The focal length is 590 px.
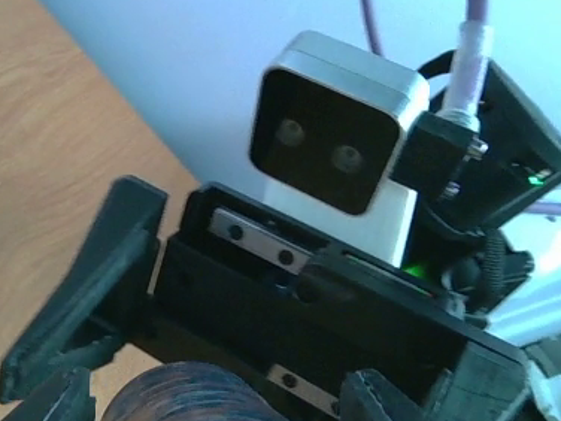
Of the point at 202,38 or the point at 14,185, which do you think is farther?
the point at 202,38

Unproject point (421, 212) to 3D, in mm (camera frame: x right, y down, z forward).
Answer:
(58, 1, 254)

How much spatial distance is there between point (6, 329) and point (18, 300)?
26 mm

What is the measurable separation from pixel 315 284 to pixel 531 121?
0.120m

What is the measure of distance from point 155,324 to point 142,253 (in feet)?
0.120

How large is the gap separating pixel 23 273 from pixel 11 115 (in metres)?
0.165

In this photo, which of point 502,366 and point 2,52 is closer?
point 502,366

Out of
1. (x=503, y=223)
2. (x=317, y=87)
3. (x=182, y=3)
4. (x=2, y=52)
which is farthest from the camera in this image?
(x=182, y=3)

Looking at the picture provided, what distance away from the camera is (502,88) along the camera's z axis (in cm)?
23.8

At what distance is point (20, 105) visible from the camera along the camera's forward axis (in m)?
0.518

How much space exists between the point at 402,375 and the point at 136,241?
3.61 inches

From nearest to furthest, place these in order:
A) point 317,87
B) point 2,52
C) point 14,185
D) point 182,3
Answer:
point 317,87
point 14,185
point 2,52
point 182,3

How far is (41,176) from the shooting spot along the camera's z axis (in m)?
0.489

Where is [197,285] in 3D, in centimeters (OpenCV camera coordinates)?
(-3.0, 2.7, 20.9)

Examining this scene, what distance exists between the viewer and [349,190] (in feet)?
0.574

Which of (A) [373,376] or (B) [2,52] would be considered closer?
(A) [373,376]

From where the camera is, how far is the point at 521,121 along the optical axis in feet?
0.795

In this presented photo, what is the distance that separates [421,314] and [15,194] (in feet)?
1.244

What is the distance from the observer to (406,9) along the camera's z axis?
0.654 m

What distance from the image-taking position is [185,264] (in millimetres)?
209

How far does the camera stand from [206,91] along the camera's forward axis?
0.735 metres

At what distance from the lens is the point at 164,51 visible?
0.719m

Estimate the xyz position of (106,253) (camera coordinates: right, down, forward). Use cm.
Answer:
(-5.2, 1.3, 17.0)
